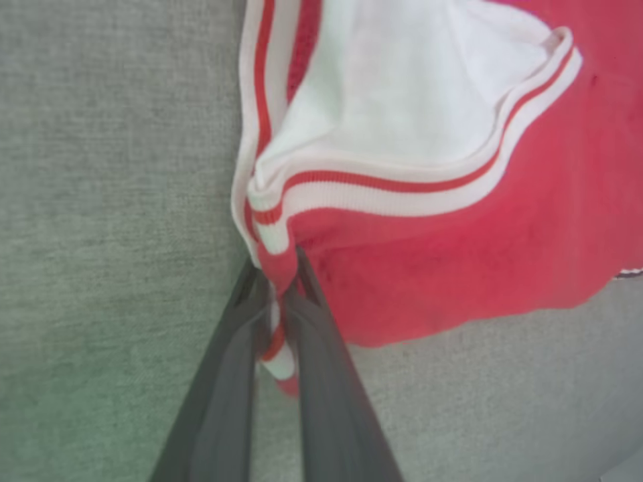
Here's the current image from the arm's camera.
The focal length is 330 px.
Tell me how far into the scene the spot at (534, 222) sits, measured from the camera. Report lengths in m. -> 0.139 m
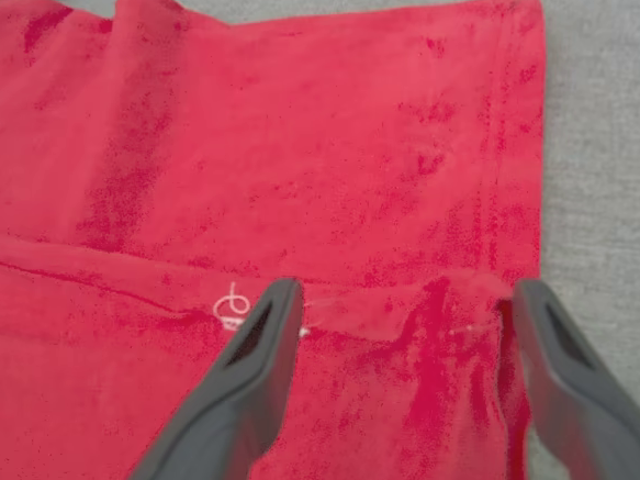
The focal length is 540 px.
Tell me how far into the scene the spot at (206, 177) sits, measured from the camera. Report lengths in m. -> 0.191 m
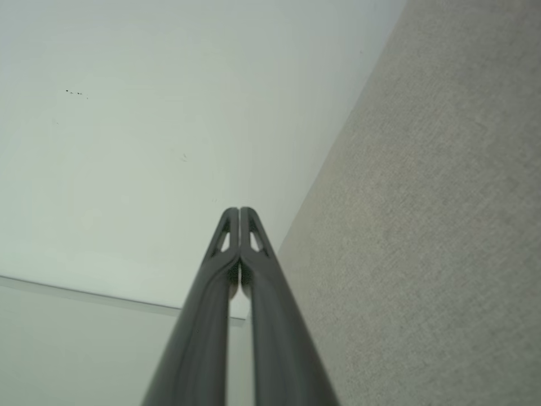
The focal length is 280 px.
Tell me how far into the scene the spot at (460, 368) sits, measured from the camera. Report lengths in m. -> 0.170 m
